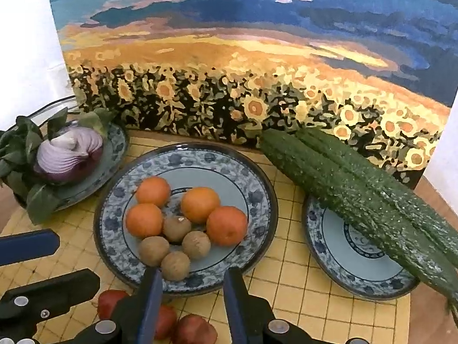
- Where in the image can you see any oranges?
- (227, 226)
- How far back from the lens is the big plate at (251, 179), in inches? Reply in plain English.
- Estimated at 10.6 in.
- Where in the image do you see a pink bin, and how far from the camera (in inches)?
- I can't tell, because I don't see any pink bin.
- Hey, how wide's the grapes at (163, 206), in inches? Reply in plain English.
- I'd need a view that shows the grapes, and this one doesn't.
